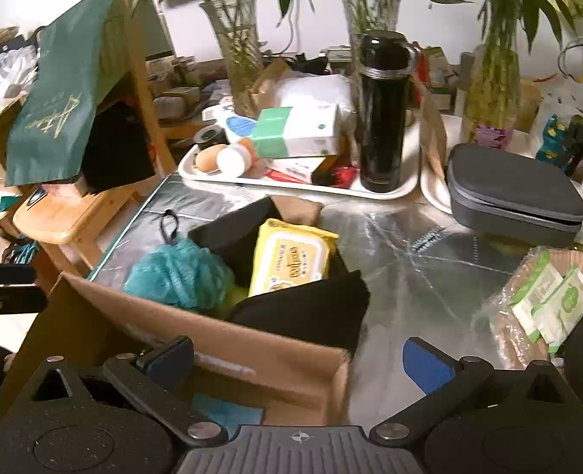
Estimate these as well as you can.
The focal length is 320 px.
Query: Depth check: which is nearer the camera, the point at [233, 398] or the point at [487, 158]?
A: the point at [233, 398] B: the point at [487, 158]
Result: A: the point at [233, 398]
Query: Quick one: depth of the point at [208, 394]?
A: 30.4cm B: 6.7cm C: 14.2cm
Result: A: 30.4cm
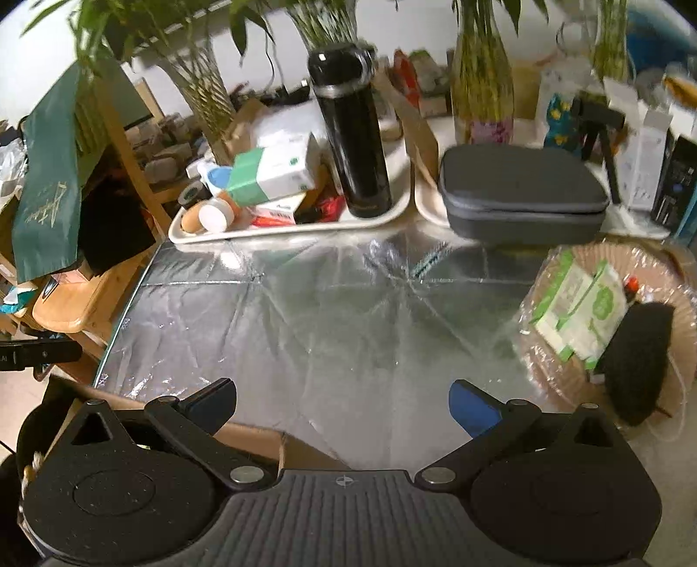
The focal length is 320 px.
Query: Depth check: which is nearer the camera, the point at [477, 57] or the point at [343, 83]?
A: the point at [343, 83] B: the point at [477, 57]
Result: A: the point at [343, 83]
Query: Quick one: depth of the point at [299, 77]?
A: 87.9cm B: 147.0cm
Result: A: 87.9cm
